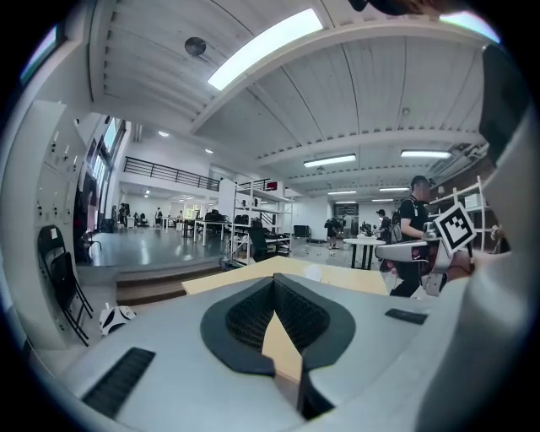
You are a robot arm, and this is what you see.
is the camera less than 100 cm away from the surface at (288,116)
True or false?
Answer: False.
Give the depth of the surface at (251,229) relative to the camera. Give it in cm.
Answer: Maybe 242.9 cm.
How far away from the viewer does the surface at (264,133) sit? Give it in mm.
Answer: It's 2285 mm away.
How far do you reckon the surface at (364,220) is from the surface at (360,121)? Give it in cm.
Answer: It comes to 467.2 cm.
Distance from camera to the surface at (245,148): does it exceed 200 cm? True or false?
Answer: True.
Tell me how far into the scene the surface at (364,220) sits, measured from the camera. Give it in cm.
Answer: The camera is 497.2 cm from the surface at (364,220).
